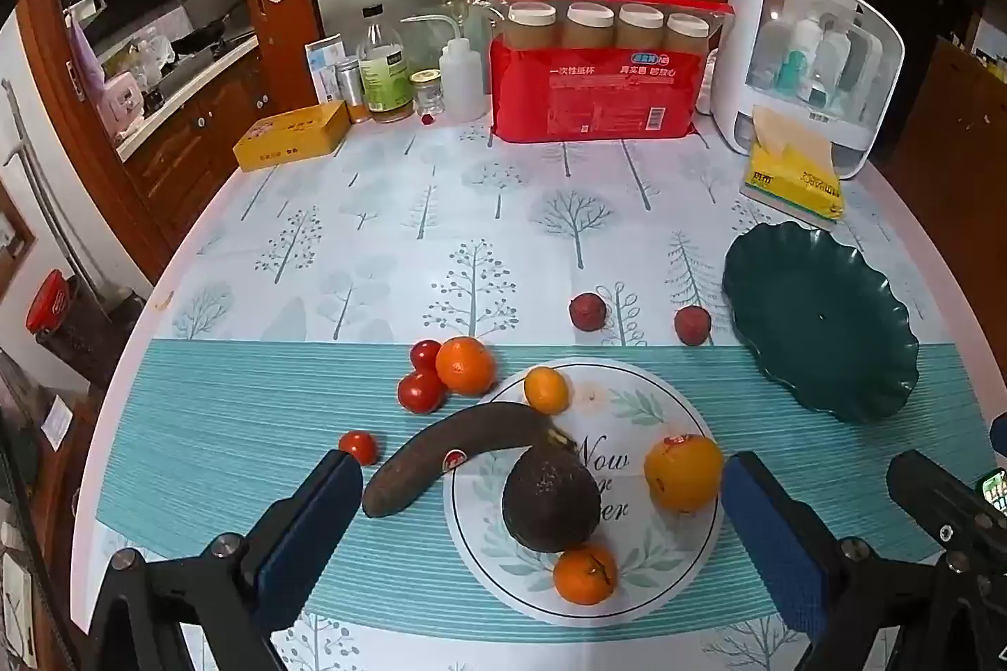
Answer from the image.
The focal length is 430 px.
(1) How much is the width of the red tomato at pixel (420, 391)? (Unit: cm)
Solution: around 3 centimeters
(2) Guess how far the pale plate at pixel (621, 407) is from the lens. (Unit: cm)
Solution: around 32 centimeters
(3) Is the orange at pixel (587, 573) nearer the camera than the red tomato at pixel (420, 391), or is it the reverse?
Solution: the orange
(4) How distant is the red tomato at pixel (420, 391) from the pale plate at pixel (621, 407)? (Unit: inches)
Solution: around 6 inches
